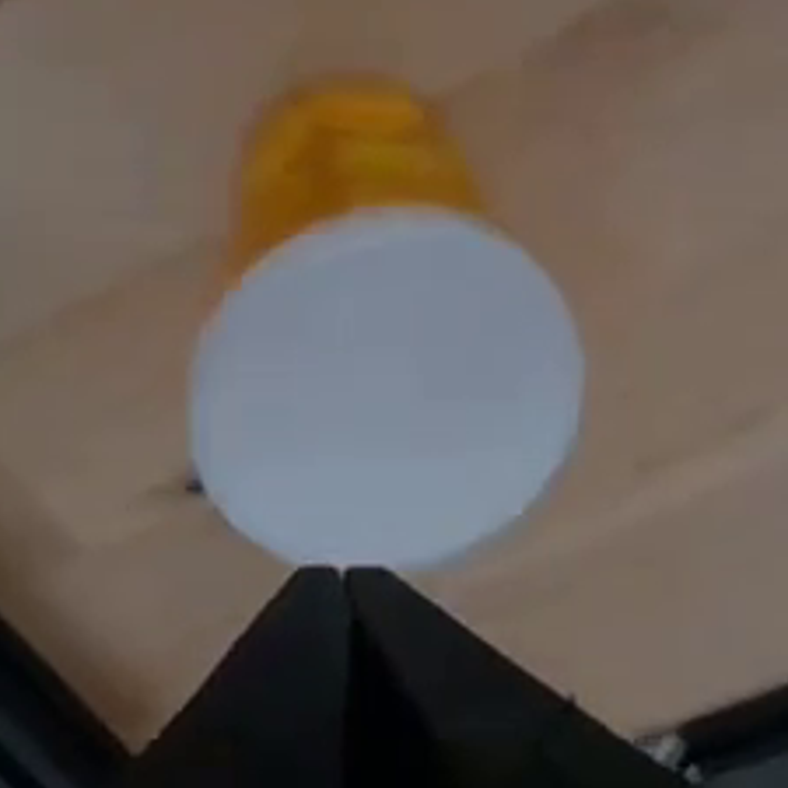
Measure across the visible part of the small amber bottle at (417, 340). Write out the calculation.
Real size ≈ 4.2 cm
Opposite edges: (226, 293), (582, 382)
Apparent size = √((582 - 226)² + (382 - 293)²) = 367 px
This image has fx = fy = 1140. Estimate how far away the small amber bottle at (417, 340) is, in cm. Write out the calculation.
Distance = focal length · real size / apparent size = 1140 · 4.2 / 367 = 13.0 cm
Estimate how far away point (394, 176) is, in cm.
14.9
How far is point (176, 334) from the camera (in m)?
0.200
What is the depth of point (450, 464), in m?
0.132
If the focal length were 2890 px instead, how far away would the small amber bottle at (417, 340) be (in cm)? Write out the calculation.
Distance = focal length · real size / apparent size = 2890 · 4.2 / 367 = 33.1 cm
